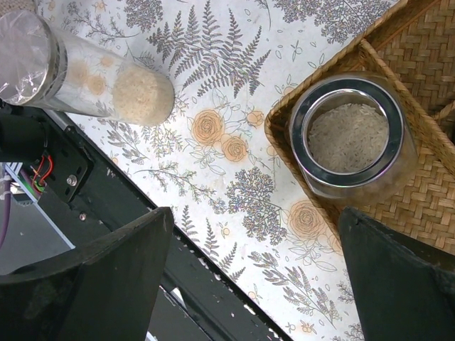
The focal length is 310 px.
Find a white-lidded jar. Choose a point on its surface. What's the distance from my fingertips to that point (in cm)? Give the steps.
Where the fingertips would meet: pixel (254, 212), depth ≈ 14.9 cm
White-lidded jar: pixel (55, 72), depth ≈ 21.9 cm
Ahead = object depth − fingertip depth = 21.9 − 14.9 = 7.0 cm
Right of the fingertips ≈ -14.3 cm
Down from the fingertips ≈ -9.1 cm
Total distance = √(ahead² + right² + down²) = √(7.0² + (-14.3)² + (-9.1)²) = 18.3 cm
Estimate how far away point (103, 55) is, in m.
0.262
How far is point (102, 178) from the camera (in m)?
0.395
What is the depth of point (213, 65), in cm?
33.7
